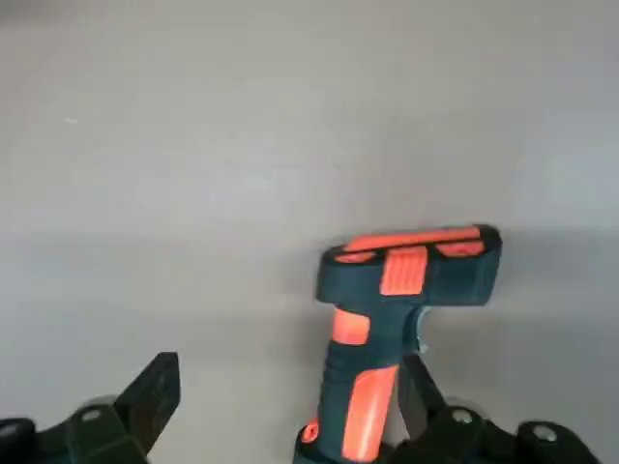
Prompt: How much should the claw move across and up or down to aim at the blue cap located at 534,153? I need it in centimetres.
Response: Not in this picture

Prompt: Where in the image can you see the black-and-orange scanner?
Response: 369,417

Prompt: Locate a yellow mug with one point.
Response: Yellow mug not visible

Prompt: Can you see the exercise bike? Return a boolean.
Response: False

